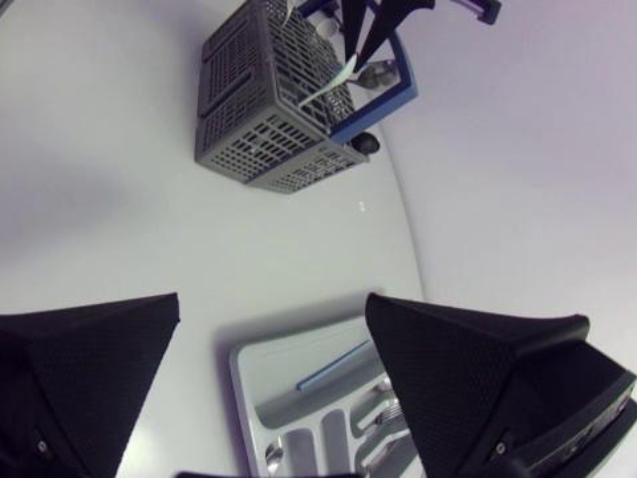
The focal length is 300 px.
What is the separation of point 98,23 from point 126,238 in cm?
25.3

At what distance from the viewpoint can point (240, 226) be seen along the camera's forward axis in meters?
0.31

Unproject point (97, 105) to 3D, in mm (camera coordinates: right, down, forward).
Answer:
(-194, -119, 196)

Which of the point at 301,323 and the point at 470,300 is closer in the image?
the point at 301,323

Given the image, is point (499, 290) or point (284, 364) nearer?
point (284, 364)

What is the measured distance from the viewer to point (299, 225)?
391 millimetres

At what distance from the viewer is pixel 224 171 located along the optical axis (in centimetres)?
29.6

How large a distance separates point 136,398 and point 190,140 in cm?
27.1

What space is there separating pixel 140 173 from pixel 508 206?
74.6 cm

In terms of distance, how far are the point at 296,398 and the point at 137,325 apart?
273 mm

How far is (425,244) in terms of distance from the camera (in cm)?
75.8

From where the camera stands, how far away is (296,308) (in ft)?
1.12

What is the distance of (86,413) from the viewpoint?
4.3 centimetres

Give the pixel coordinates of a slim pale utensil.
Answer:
[331,81]

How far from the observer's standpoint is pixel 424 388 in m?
0.07

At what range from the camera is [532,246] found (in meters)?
0.59

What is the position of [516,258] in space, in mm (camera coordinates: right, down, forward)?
(481, 51, 612)

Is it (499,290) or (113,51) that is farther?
(499,290)
